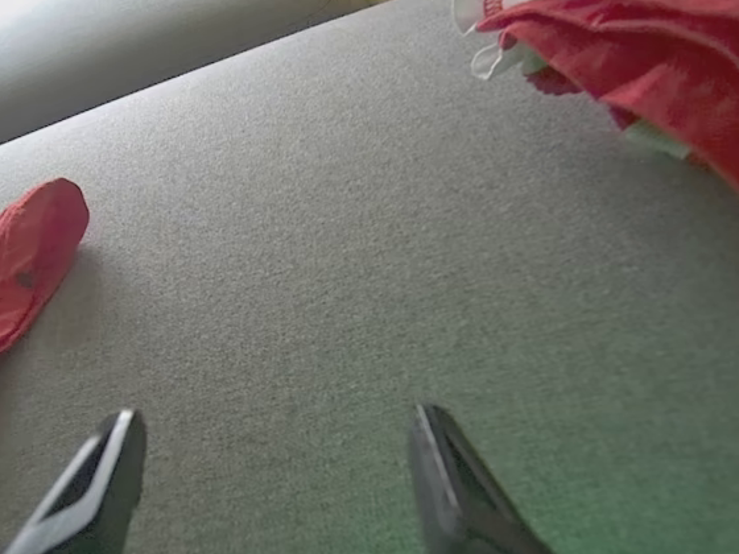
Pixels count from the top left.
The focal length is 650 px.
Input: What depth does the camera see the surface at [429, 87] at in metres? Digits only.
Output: 0.252
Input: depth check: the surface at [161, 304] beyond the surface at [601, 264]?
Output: Yes.
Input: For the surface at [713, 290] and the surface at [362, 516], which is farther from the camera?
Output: surface at [713, 290]
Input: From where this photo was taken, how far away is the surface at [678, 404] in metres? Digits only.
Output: 0.133
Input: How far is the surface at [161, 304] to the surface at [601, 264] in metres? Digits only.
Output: 0.119
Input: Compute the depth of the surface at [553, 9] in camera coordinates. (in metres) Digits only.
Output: 0.182
